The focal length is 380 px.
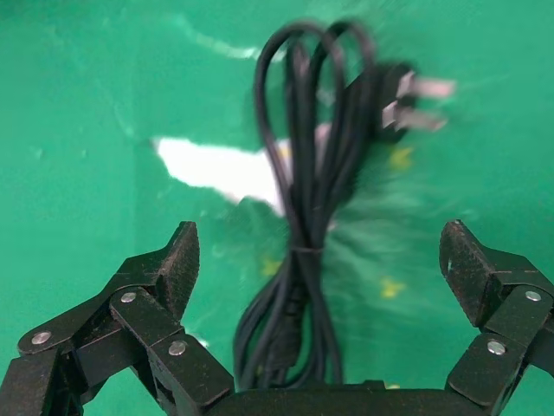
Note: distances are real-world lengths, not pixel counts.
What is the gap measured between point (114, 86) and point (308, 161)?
13.7cm

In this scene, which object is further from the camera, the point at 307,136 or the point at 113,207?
the point at 113,207

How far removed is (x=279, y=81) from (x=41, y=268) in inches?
8.18

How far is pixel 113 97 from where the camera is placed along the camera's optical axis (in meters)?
0.239

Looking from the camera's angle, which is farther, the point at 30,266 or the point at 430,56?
the point at 30,266

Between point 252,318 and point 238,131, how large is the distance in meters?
0.107

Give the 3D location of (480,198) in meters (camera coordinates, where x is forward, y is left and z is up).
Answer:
(0.193, -0.108, 0.005)

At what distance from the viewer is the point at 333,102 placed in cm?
20.1

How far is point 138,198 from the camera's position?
0.243m

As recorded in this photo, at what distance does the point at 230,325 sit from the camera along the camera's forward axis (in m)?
0.238

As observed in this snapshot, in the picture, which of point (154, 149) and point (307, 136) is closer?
point (307, 136)

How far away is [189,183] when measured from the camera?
0.764 ft

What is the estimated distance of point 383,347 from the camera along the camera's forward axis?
0.708 feet

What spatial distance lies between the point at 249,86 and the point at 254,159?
4.1 centimetres

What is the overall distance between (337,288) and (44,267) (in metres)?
0.202

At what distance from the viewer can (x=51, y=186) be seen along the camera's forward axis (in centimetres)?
25.8

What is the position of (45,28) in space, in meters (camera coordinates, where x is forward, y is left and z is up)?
(0.245, 0.146, 0.114)

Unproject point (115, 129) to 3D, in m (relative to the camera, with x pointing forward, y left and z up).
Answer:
(0.241, 0.101, 0.049)

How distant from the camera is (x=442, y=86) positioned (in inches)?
7.54

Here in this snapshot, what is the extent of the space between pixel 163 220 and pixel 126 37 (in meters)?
0.113

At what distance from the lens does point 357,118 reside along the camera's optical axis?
0.590 feet
